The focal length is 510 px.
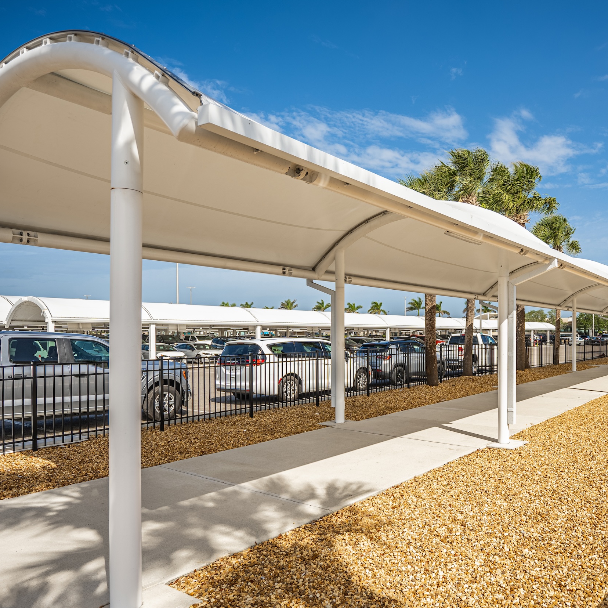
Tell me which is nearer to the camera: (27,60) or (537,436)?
(27,60)

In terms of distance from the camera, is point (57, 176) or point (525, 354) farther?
point (525, 354)

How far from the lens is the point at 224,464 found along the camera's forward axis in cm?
675

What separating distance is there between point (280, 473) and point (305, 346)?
28.2 ft

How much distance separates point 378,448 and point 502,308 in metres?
2.99

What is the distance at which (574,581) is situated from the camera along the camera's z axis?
3619 millimetres

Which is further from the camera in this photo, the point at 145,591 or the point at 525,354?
the point at 525,354

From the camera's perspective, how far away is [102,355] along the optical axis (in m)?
9.95

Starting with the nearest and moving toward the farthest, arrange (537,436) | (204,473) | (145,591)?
1. (145,591)
2. (204,473)
3. (537,436)

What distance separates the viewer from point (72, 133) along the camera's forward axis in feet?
15.1

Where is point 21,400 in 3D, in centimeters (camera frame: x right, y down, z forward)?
(-438, 150, 770)

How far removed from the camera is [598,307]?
28251mm

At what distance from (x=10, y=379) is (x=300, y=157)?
555cm

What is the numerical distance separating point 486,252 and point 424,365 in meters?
8.50

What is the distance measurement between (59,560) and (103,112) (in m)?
3.58

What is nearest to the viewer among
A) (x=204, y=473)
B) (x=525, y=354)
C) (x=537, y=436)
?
(x=204, y=473)

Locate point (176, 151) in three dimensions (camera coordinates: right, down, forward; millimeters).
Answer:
(-1265, -1512, 5129)

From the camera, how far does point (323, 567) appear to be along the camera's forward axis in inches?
148

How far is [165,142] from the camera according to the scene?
192 inches

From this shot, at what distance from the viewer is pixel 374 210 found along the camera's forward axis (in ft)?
25.4

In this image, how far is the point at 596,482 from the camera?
19.8ft

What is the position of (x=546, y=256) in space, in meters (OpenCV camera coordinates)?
(3.71, -0.73, 8.15)

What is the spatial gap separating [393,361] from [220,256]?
390 inches
